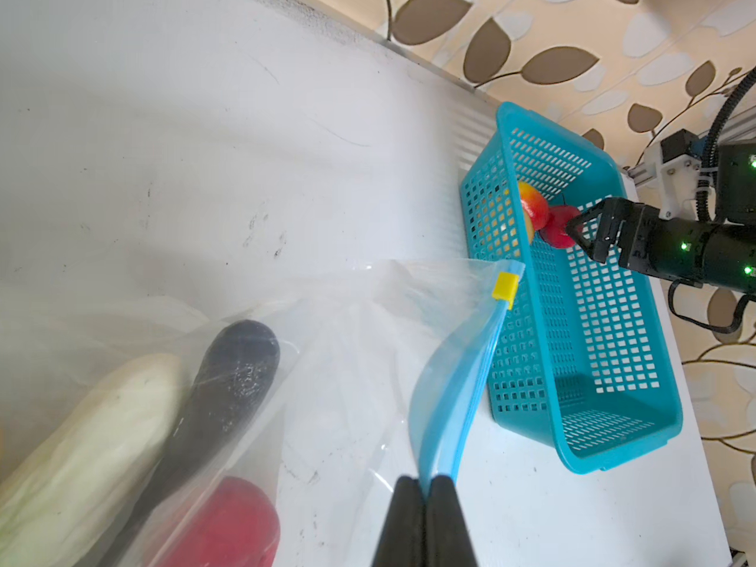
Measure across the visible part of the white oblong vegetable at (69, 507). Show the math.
Actual size ≈ 5.0 cm
Opposite edges: (23, 461), (99, 537)
Size in the image = sqrt((99 - 23)^2 + (537 - 461)^2) = 107 px
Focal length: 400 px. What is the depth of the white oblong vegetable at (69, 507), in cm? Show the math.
Distance from the camera = focal length * actual size / size in the image = 400 * 5.0 / 107 = 18.7 cm
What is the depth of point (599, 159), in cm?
53.6
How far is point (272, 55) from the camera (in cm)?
38.5
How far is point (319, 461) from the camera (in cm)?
30.8
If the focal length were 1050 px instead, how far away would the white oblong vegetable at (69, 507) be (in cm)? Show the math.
Distance from the camera = focal length * actual size / size in the image = 1050 * 5.0 / 107 = 49.1 cm
